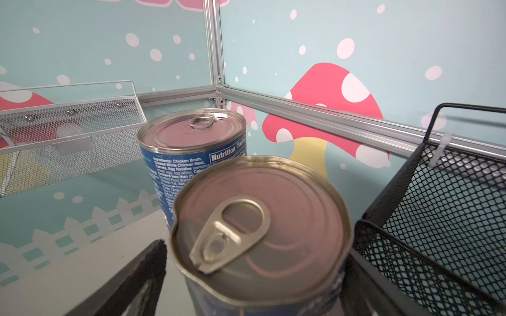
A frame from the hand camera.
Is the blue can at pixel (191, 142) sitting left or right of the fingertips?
I'd say left.
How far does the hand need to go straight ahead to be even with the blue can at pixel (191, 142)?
Something like 4.8 cm.
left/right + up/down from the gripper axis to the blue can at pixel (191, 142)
Move the gripper 3.7 cm to the left and 3.9 cm up.
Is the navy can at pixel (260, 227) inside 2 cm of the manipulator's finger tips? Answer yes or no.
no
